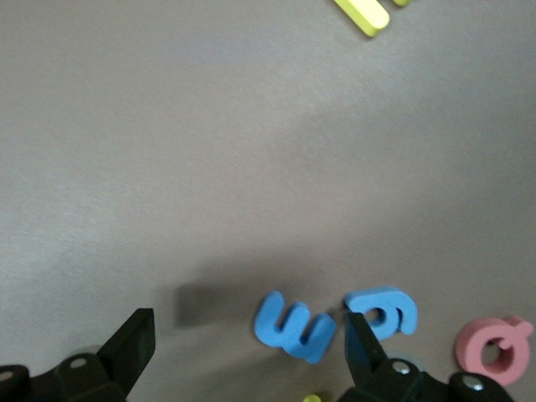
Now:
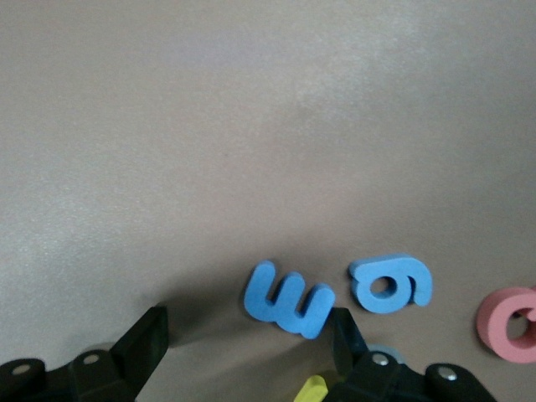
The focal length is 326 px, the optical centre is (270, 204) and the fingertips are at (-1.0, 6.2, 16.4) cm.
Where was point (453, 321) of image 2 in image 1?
[435, 348]
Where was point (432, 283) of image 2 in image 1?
[417, 314]
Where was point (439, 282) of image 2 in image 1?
[423, 313]
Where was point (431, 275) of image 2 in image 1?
[416, 307]
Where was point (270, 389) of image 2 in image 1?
out of view
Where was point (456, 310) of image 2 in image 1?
[438, 338]
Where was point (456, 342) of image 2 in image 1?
[437, 367]
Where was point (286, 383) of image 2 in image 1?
out of view
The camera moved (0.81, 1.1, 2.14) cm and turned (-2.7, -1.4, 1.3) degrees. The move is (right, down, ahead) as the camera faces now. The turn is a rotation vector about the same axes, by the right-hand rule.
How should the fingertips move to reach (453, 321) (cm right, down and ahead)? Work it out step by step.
Same point in image 1: (435, 348)
Lens distortion: small
Without the rotation = (435, 348) rotated by (2.7, 1.4, -1.3) degrees = (445, 328)
Parallax in x = 445 - 453 = -8 px, too small to triangulate
Estimated depth ≈ 14.7 cm
Right of the camera ≈ 8.4 cm
Down from the camera ≈ 5.3 cm
Offset = (right, down, depth) - fingertips = (8.4, 5.3, 14.7) - (-1.0, 6.2, 16.4) = (9.4, -0.9, -1.7) cm
Between the fingers? no
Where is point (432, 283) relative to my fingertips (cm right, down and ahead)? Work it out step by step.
Same point in image 1: (417, 314)
Lens distortion: small
Without the rotation = (417, 314) rotated by (2.7, 1.4, -1.3) degrees = (427, 295)
Parallax in y = 295 - 283 = 12 px
Pixels from centre = 295 - 204 = 91 px
Depth = (focal length · move down - pixels from centre · move ahead) / parallax = (326 · 1.1 - 91 · 2.14) / 12 = (358.6 - 194.74) / 12 = 163.86 / 12 = 13.7 cm
Right of the camera = (x - centre x) · depth / focal length = (432 - 270) · 13.7 / 326 = 6.8 cm
Down from the camera = (y - centre y) · depth / focal length = (283 - 204) · 13.7 / 326 = 3.3 cm
Offset = (right, down, depth) - fingertips = (6.8, 3.3, 13.7) - (-1.0, 6.2, 16.4) = (7.8, -2.9, -2.7) cm
Between the fingers? no
